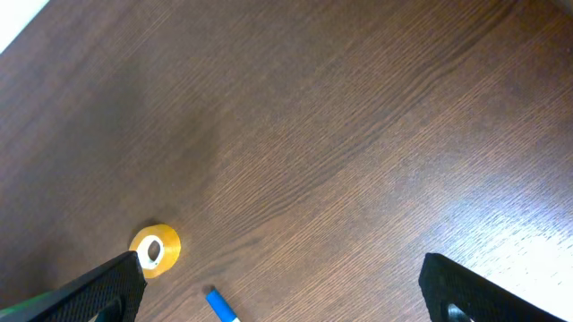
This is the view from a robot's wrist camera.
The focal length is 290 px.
Prompt: Can you confirm the yellow tape roll located at (159,233) lies to the right of the end effector?
A. Yes B. No
Response: B. No

Prompt: By how much should the gripper move forward to bring its tips level with the blue pen located at (219,309)?
A. 6.8 cm B. 14.3 cm
Response: B. 14.3 cm

Prompt: How far should the end effector advance along its axis to be level with the yellow tape roll located at (159,233)?
A. 18.5 cm B. 10.1 cm
Response: A. 18.5 cm

